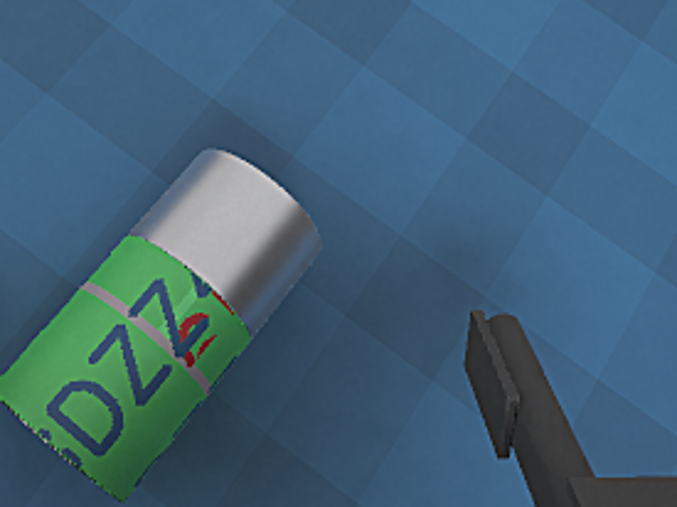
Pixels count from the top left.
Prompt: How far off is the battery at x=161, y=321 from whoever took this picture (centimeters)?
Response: 12.1 centimeters.

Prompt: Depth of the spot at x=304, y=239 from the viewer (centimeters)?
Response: 13.4 centimeters.

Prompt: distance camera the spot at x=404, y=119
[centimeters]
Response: 16.8 centimeters.

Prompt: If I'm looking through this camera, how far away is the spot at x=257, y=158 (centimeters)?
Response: 15.8 centimeters.

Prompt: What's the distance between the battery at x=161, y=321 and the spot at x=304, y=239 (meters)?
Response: 0.026 meters.

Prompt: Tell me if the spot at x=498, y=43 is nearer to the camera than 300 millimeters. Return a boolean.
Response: True

